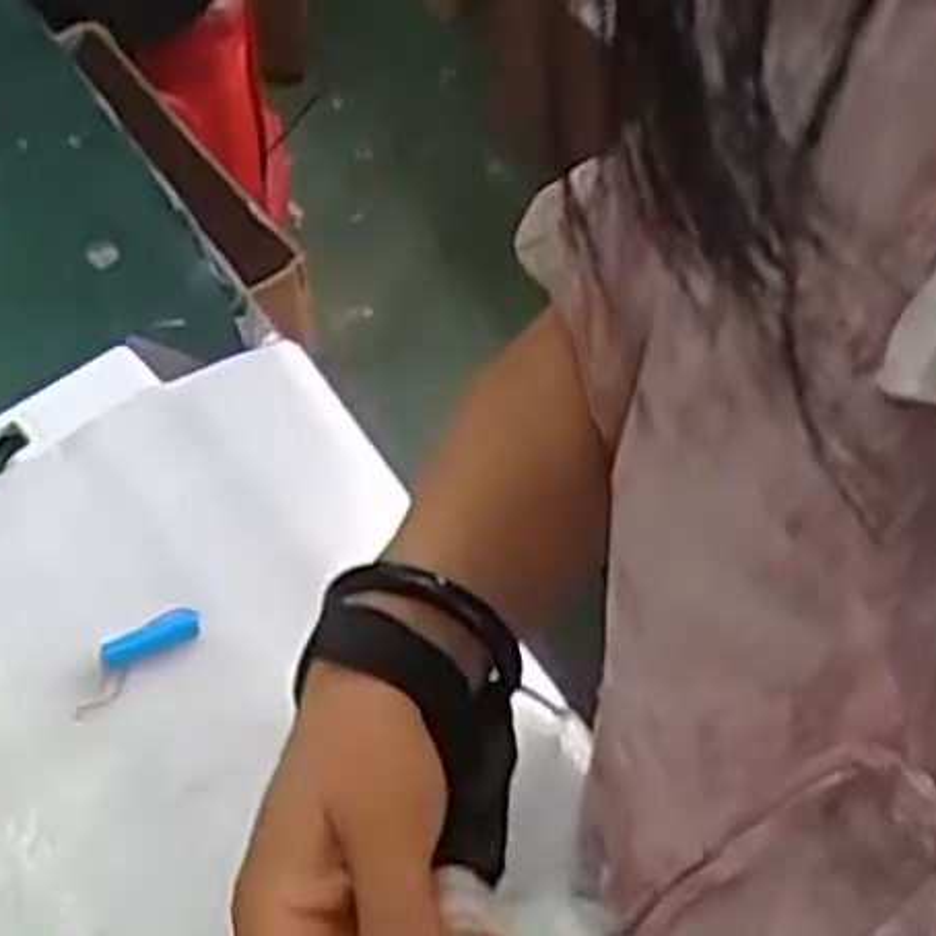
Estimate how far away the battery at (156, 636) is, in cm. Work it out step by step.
Opposite edges: (101, 661), (199, 617)
Real size ≈ 5.5 cm
Size in pixels = sqrt((199 - 101)^2 + (661 - 617)^2) = 107 px
Focal length ≈ 1290 px
Depth = focal length * real size / size in pixels = 1290 * 5.5 / 107 = 66.3 cm
